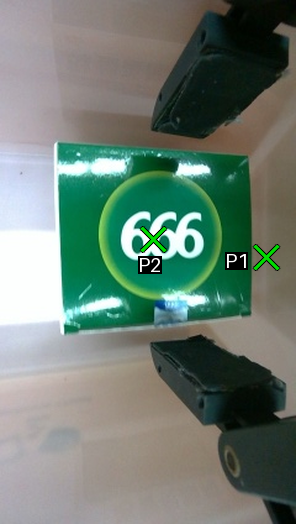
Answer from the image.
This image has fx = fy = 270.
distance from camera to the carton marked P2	12 centimeters
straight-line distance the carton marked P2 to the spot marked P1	14 centimeters
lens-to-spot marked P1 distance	22 centimeters
